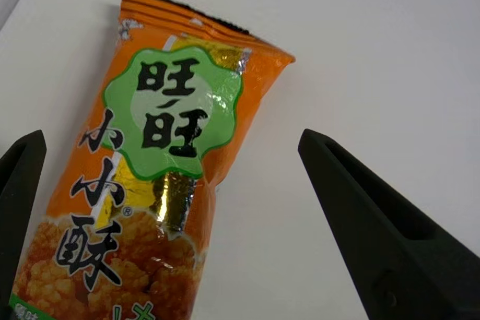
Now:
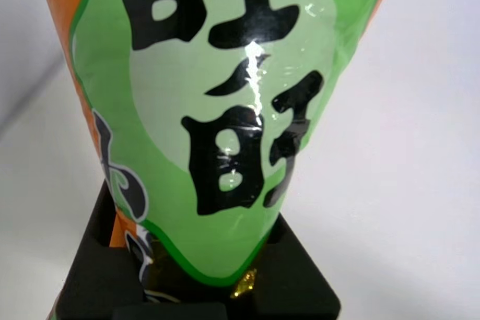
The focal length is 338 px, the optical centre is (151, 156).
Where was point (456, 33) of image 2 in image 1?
out of view
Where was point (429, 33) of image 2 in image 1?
out of view
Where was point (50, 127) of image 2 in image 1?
out of view
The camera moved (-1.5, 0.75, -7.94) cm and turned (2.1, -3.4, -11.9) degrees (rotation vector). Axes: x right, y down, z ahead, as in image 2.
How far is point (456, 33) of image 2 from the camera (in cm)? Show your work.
Match in image 1: out of view, so can't triangulate
Depth by eye ~ 29.4 cm
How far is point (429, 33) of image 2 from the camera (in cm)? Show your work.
Match in image 1: out of view, so can't triangulate
Depth by eye ~ 29.6 cm
